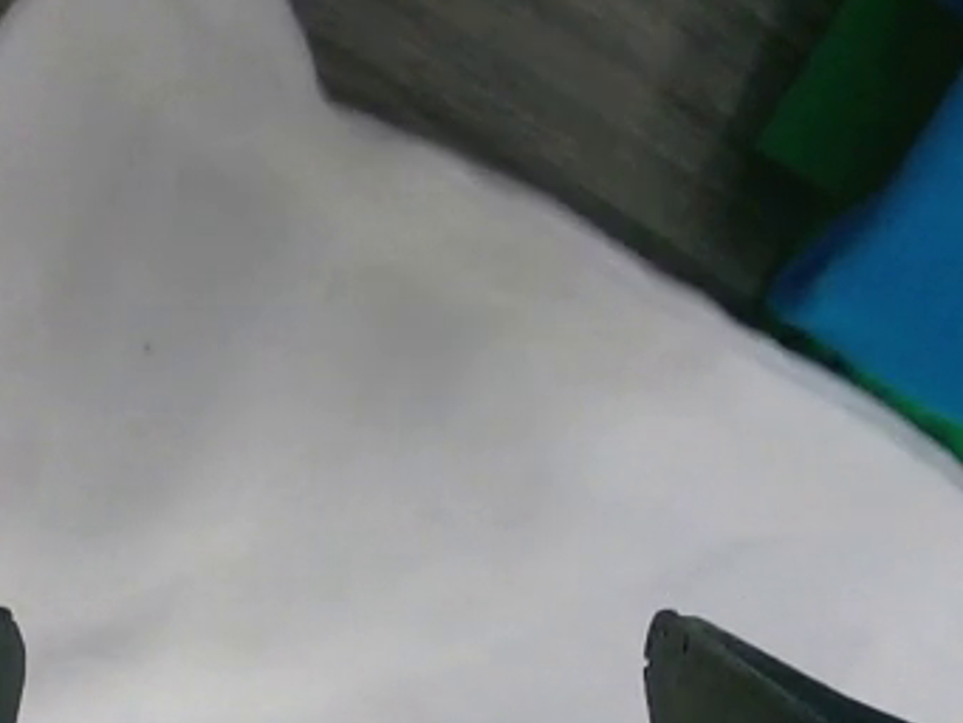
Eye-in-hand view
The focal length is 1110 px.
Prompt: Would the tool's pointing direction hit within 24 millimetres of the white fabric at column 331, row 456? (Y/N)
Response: Y

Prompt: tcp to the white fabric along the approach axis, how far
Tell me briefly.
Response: Roughly 42 millimetres ahead of the tips.

